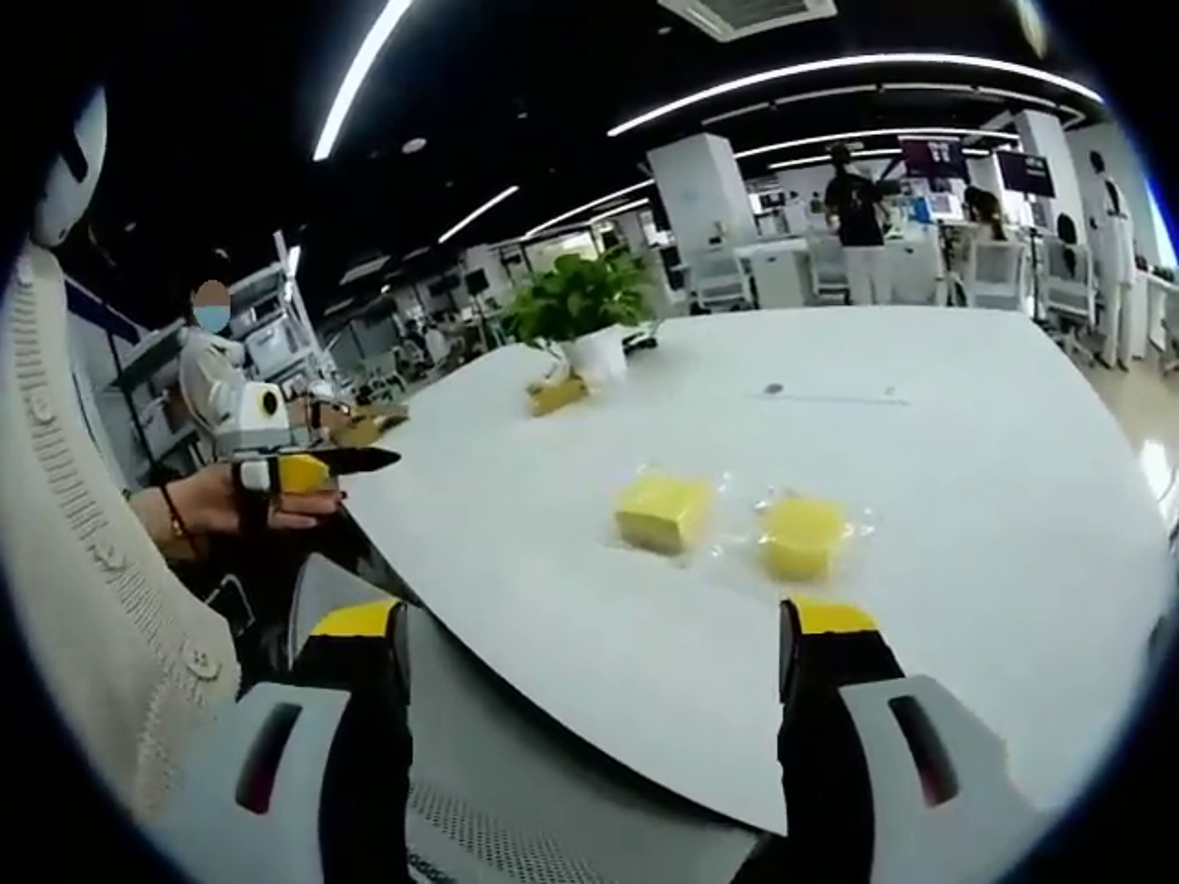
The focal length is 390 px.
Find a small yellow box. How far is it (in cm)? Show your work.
Location: (660, 511)
Opposite edges: (619, 502), (702, 522)
Size in the image = sqrt((702 - 619)^2 + (522 - 502)^2) = 85 px
Actual size: about 9.4 cm
Distance = focal length * actual size / size in the image = 390 * 9.4 / 85 = 43.1 cm
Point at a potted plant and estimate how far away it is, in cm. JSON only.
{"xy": [575, 304], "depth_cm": 78.0}
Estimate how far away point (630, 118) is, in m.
3.51
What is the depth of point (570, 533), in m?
0.48
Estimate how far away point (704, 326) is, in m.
1.14
